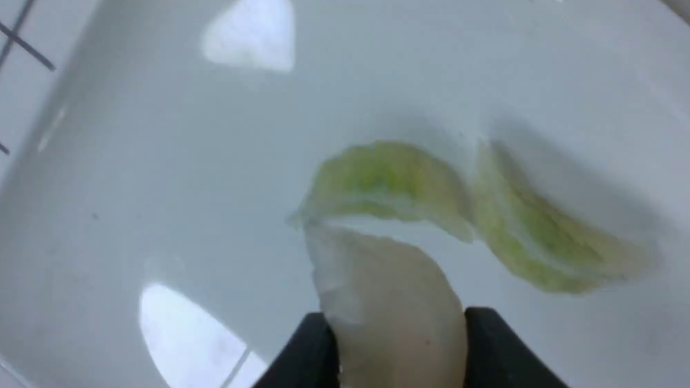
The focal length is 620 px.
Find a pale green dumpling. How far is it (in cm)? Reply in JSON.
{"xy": [383, 180], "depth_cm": 21.4}
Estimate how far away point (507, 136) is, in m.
0.20
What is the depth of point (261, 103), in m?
0.21
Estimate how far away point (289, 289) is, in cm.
23.1
